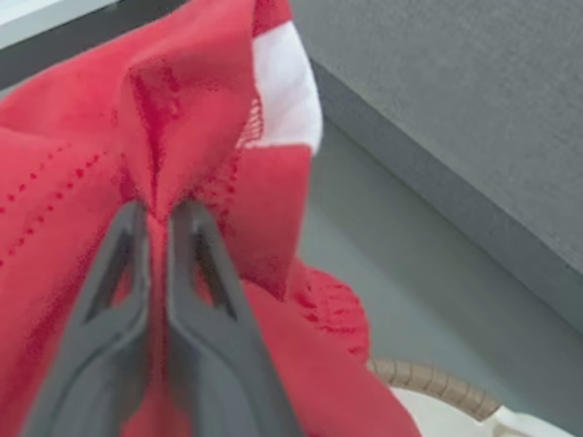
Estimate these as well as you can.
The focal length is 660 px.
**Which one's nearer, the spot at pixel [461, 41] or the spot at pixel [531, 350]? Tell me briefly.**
The spot at pixel [461, 41], it seems.

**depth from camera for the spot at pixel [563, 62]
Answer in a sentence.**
The spot at pixel [563, 62] sits about 335 millimeters away.

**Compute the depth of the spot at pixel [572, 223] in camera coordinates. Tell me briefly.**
Roughly 375 millimeters.

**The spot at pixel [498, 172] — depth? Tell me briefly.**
Roughly 393 millimeters from the viewpoint.

